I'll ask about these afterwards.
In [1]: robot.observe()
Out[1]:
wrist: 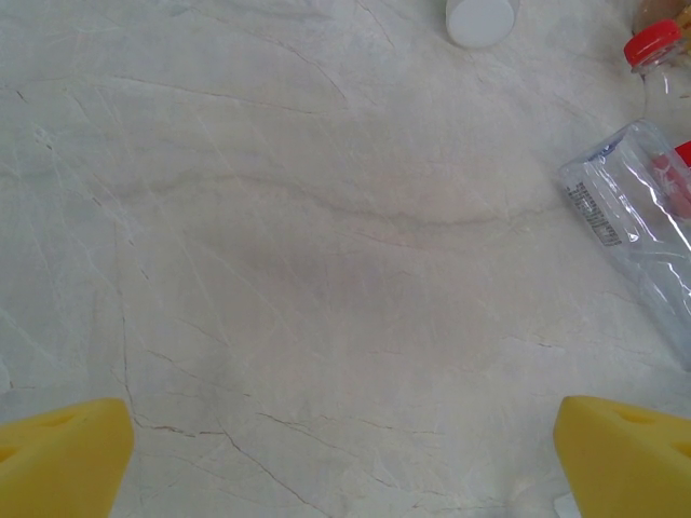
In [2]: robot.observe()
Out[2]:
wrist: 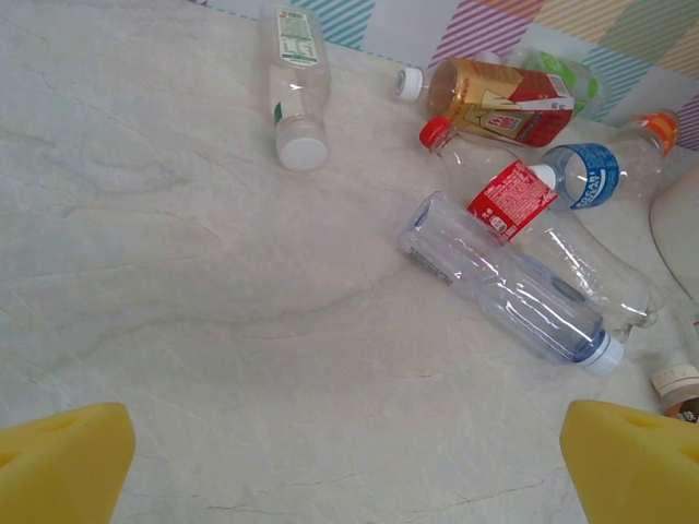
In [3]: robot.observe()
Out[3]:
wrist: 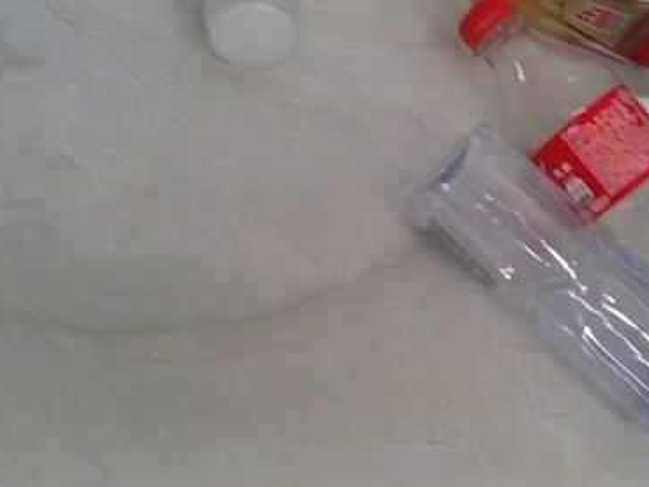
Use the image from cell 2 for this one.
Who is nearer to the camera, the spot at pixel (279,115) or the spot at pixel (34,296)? the spot at pixel (34,296)
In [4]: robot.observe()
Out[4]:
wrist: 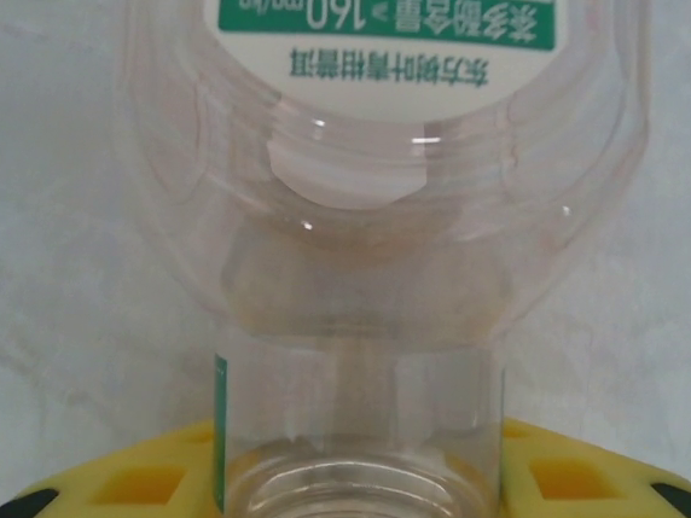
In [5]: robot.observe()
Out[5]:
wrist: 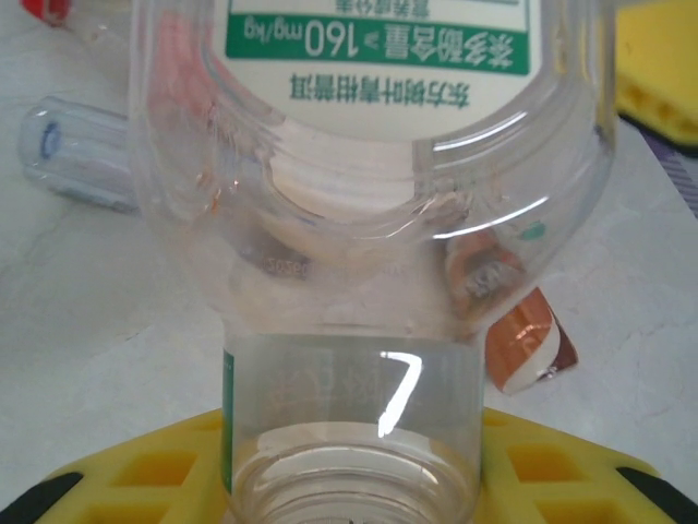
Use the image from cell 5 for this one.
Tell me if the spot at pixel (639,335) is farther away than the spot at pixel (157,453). yes
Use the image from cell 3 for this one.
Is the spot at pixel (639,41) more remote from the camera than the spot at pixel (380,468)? yes
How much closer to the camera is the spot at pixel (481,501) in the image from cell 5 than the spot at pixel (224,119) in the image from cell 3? 253 mm
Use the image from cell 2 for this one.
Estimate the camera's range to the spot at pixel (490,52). 478 mm
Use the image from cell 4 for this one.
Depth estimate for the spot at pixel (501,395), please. 102 mm
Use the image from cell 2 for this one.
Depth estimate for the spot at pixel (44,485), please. 67 mm
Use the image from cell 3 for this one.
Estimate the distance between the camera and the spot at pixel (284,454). 253 mm
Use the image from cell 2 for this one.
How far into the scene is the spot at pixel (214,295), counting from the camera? 286 mm
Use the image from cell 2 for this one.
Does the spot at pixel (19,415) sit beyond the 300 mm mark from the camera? no
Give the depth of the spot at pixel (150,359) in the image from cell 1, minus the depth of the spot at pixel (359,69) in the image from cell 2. -290 mm
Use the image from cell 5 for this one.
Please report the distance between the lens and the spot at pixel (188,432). 75 mm
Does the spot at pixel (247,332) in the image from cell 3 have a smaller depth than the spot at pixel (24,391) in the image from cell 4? no
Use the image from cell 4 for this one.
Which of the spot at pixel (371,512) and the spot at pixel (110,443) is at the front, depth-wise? the spot at pixel (371,512)
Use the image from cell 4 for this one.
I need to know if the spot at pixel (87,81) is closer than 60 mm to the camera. no
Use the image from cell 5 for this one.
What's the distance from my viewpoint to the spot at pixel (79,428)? 221 mm
